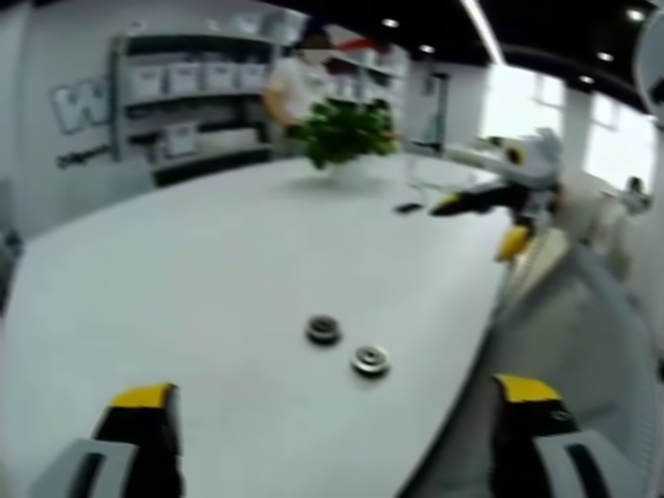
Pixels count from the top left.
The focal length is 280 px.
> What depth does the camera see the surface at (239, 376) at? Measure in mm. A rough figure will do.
288 mm or so.
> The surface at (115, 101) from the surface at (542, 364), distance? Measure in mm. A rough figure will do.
Approximately 2882 mm.
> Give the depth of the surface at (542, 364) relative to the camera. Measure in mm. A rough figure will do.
It's roughly 225 mm from the lens.
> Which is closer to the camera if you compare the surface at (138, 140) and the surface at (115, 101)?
The surface at (115, 101).
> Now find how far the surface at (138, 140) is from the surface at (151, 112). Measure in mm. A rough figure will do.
Estimated: 285 mm.
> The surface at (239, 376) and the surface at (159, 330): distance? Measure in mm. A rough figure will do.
Close to 151 mm.
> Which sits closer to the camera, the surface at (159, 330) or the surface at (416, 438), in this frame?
The surface at (416, 438), I think.
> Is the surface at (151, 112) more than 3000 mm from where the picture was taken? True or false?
false
